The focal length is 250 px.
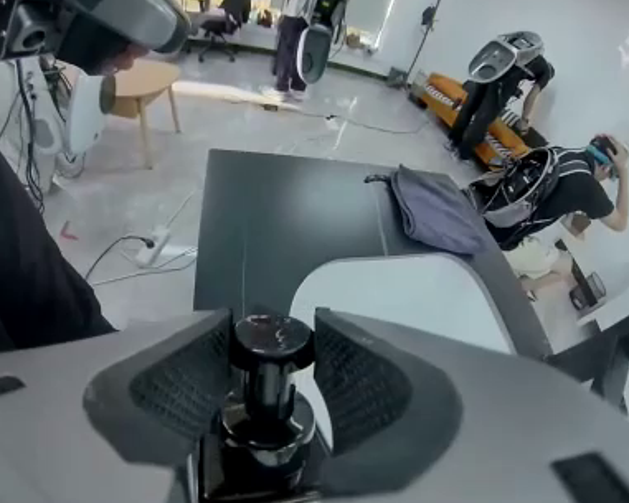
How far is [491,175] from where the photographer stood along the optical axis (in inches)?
46.25

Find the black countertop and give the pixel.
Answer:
(278, 223)

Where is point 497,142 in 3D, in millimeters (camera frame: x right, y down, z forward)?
(1932, -995, 2158)

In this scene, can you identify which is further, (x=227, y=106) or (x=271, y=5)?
(x=271, y=5)

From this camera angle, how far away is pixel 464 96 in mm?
2395

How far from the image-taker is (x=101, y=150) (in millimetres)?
1040

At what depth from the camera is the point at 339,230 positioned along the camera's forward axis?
12.39 inches

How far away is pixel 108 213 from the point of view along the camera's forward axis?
0.913 m

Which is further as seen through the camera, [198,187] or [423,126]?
[423,126]

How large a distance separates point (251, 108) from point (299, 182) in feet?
6.011

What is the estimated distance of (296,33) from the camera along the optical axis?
1.592m

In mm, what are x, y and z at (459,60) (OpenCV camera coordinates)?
(2195, -2533, 2666)

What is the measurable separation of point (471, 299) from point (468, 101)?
8.511ft

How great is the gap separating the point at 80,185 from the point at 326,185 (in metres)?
1.333

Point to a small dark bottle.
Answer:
(263, 411)

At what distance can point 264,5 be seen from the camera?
2051 millimetres

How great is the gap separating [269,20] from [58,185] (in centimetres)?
295.3

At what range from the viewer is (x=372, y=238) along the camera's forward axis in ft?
1.067

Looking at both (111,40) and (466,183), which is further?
(466,183)
